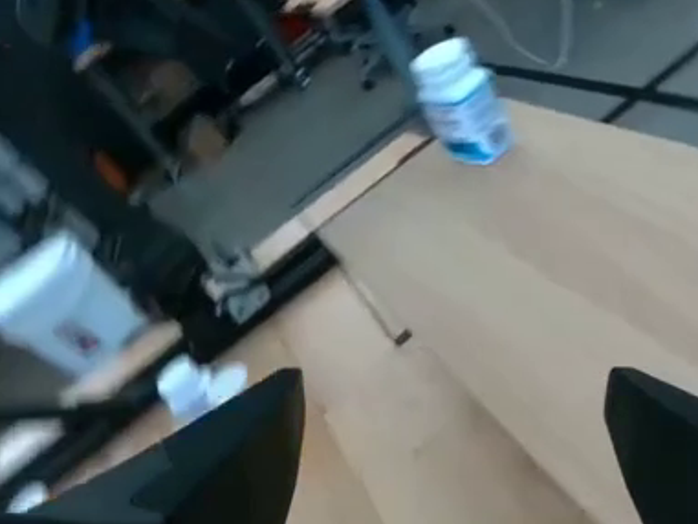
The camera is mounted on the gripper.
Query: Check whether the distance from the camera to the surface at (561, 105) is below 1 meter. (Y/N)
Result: N
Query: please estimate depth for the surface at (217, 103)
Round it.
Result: The depth is 436 centimeters.
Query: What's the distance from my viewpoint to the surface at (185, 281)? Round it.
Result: Around 69 centimeters.
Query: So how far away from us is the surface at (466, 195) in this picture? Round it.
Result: Roughly 42 centimeters from the viewpoint.
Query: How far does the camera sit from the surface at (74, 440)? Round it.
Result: About 72 centimeters from the camera.
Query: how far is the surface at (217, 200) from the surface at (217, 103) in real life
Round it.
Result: They're about 115 centimeters apart.
